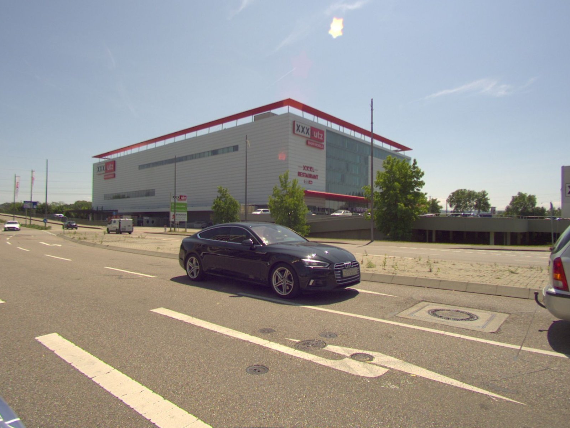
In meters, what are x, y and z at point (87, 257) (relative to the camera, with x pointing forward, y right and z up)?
(14.02, -8.02, -1.72)

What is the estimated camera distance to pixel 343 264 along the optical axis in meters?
6.49

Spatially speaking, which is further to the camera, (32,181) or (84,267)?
(32,181)

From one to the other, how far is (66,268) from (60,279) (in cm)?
250

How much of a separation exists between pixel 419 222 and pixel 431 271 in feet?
90.8

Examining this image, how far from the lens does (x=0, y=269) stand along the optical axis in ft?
33.8

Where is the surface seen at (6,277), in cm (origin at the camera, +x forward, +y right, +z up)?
(872, -712, -158)

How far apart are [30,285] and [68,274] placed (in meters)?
1.74

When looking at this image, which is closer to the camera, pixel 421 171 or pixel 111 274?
pixel 111 274

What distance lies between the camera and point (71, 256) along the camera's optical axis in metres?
14.4

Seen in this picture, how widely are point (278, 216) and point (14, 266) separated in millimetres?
31431

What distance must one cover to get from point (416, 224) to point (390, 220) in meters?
3.86

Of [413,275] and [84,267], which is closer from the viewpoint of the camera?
[413,275]

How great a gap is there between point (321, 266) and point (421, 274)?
3.22m

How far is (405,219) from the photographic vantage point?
108 ft

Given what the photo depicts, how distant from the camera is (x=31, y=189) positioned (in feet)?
229

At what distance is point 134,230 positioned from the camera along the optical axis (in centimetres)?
4404

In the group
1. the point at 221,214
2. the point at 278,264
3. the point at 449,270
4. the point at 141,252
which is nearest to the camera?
the point at 278,264

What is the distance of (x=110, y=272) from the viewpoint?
9.85 meters

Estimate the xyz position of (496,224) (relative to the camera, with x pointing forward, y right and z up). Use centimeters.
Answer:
(3336, 1910, -91)

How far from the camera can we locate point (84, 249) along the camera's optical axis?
1831 cm

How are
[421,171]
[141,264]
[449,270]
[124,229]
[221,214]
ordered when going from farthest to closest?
1. [221,214]
2. [124,229]
3. [421,171]
4. [141,264]
5. [449,270]

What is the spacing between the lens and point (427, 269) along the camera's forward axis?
30.9ft
